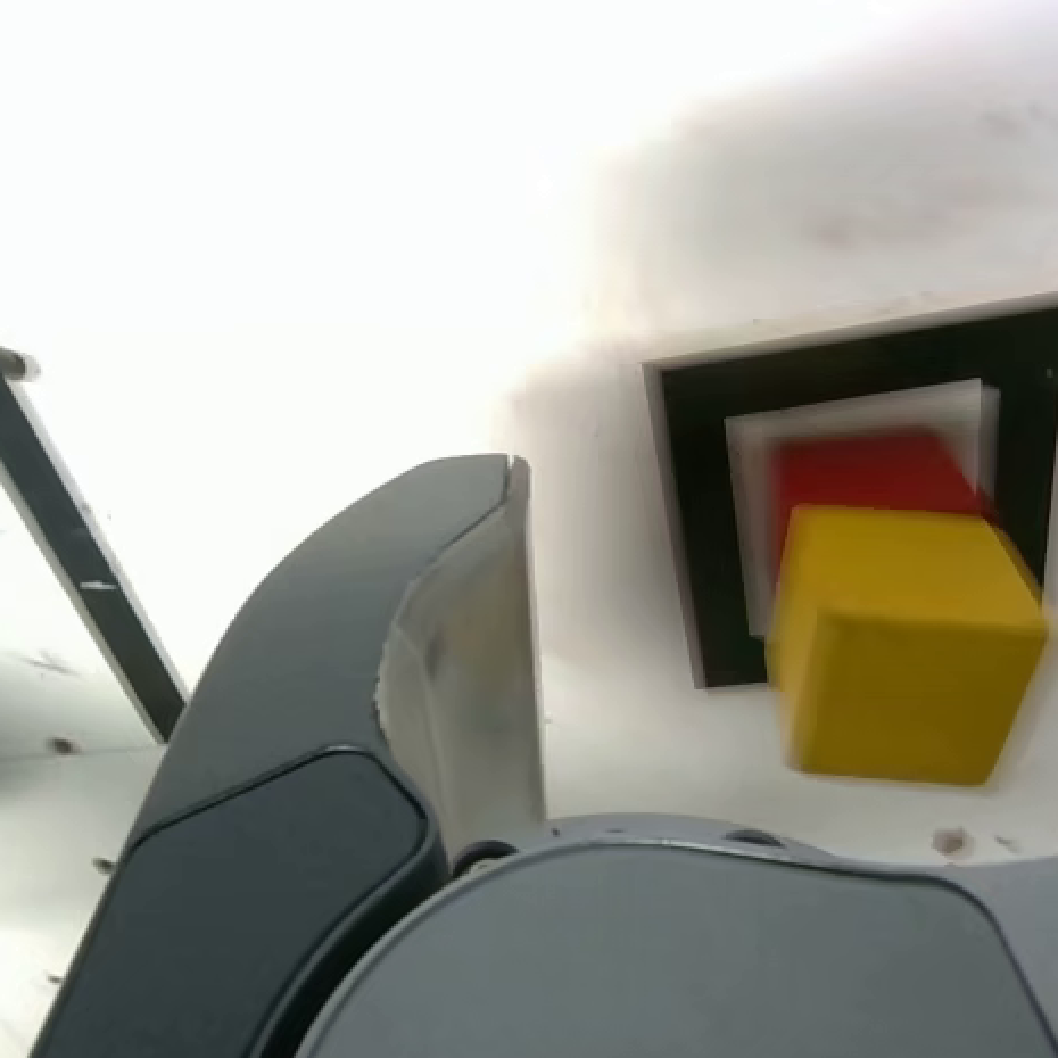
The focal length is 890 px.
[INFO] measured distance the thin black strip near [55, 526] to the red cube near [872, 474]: 0.231 meters.
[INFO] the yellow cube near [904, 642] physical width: 0.053 meters.
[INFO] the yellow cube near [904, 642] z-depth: 0.160 meters.
